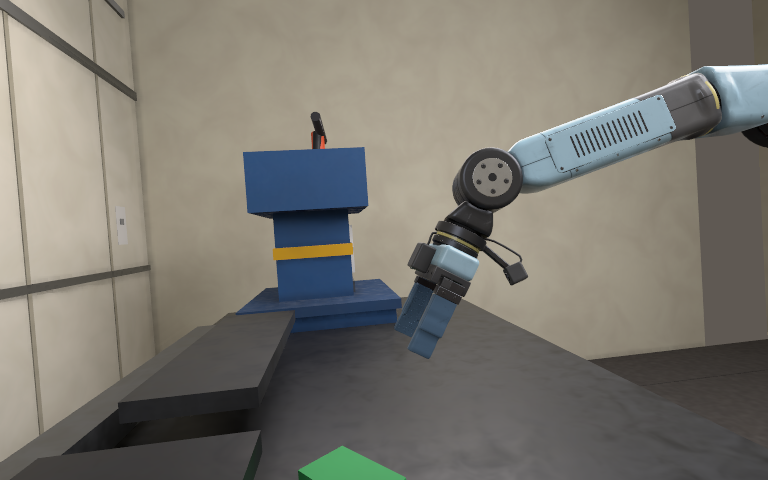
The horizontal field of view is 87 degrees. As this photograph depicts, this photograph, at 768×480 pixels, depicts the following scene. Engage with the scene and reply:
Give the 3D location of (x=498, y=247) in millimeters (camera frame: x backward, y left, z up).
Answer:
(-3353, -949, -62)

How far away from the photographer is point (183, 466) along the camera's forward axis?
46.2cm

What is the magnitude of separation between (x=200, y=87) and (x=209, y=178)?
683 mm

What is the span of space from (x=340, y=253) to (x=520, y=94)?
243.7cm

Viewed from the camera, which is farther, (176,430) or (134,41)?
(134,41)

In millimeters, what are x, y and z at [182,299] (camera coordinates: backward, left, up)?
(-3038, 1514, -447)

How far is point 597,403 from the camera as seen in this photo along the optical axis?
809mm

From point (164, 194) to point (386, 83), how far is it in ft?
6.223

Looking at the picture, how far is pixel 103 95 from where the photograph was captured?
2.552 meters

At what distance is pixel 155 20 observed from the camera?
2.987 metres

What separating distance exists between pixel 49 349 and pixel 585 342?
12.057 ft

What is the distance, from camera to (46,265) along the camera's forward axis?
76.32 inches

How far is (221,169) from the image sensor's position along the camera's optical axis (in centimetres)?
306.1

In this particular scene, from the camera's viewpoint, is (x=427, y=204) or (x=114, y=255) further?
(x=427, y=204)

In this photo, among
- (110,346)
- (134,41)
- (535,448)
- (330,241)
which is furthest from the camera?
(134,41)

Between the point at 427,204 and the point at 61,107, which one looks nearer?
the point at 61,107

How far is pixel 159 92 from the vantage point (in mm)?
2997

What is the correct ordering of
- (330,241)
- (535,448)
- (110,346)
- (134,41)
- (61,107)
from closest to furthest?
(535,448) < (330,241) < (61,107) < (110,346) < (134,41)

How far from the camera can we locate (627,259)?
138.03 inches

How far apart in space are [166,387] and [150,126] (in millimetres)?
2869

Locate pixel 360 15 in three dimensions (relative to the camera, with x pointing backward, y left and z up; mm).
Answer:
(-3181, 185, 1766)

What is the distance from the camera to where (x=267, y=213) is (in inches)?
67.29

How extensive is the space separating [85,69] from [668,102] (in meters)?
2.938
